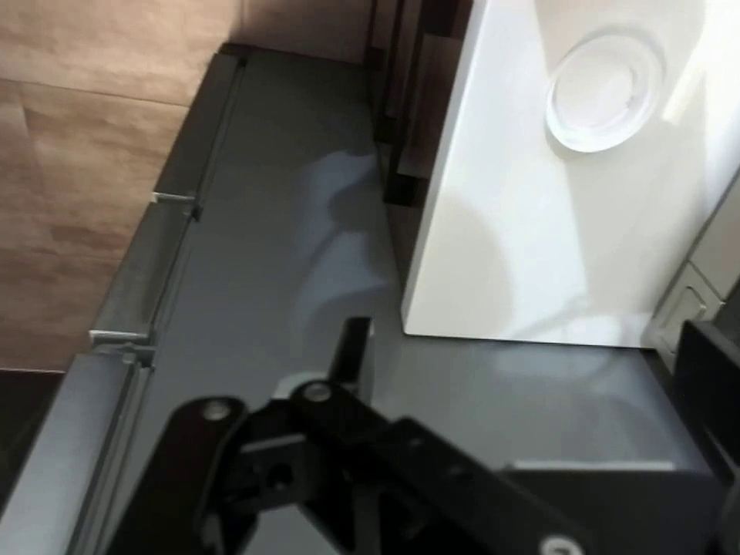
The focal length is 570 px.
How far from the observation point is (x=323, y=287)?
0.649 m

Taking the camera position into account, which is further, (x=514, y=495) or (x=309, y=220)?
(x=309, y=220)

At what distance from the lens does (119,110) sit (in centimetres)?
130.5

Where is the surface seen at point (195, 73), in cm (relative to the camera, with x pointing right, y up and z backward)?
(-37.4, 44.1, -126.0)

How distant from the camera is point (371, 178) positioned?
2.803 feet

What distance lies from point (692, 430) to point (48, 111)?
4.502 feet

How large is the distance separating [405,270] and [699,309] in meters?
0.310

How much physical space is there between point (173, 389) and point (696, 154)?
0.508 m

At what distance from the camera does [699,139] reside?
0.473m

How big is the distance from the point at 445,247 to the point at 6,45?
3.733 feet

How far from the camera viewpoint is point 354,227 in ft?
2.459

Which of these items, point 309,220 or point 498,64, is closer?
point 498,64

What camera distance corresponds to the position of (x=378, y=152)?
918mm

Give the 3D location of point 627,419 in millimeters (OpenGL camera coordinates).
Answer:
(266, -147, -563)

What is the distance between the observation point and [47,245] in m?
1.521

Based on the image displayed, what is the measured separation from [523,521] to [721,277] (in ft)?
1.777

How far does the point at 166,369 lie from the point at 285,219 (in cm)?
27.7

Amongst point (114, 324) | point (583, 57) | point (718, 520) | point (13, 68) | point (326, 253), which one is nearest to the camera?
point (718, 520)

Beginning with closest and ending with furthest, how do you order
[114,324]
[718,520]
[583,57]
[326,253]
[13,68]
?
[718,520]
[583,57]
[114,324]
[326,253]
[13,68]

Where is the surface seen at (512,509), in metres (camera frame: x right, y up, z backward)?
(0.019, -0.031, -0.074)

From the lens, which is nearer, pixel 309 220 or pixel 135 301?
pixel 135 301

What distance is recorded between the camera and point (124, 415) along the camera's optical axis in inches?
18.86

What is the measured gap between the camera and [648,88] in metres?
0.433
